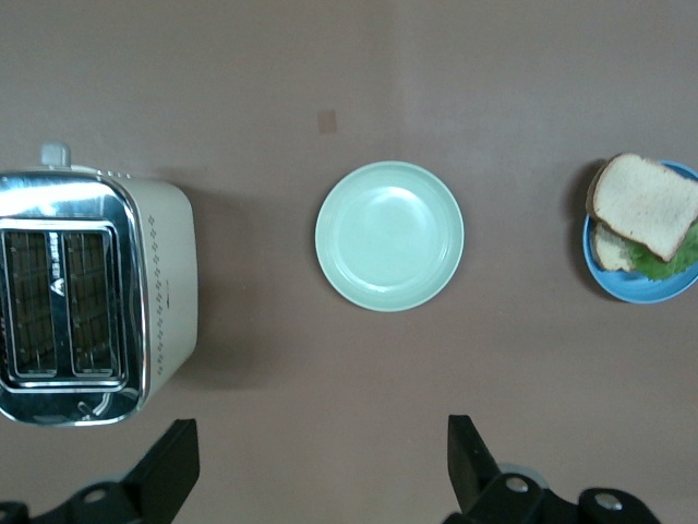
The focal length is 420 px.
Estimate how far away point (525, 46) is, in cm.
56.1
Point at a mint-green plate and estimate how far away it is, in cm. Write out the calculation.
Location: (388, 229)
Opposite edges: (315, 236), (464, 236)
Span in pixels = 464 - 315 = 149 px
Real span ≈ 20.0 cm
Distance = focal length · real span / span in pixels = 420 · 20.0 / 149 = 56.4 cm
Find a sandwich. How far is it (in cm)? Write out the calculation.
Location: (640, 204)
Opposite edges: (642, 157), (642, 272)
Span in pixels = 272 - 157 = 115 px
Real span ≈ 15.8 cm
Distance = focal length · real span / span in pixels = 420 · 15.8 / 115 = 57.7 cm
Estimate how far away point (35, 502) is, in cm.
61.0
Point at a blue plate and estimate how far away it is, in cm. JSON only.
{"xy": [630, 286], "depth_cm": 60.5}
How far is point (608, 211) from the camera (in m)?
0.561
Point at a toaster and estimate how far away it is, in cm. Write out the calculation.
Location: (98, 248)
Opposite edges: (98, 169), (98, 424)
Span in pixels = 424 - 169 = 255 px
Real span ≈ 24.6 cm
Distance = focal length · real span / span in pixels = 420 · 24.6 / 255 = 40.5 cm
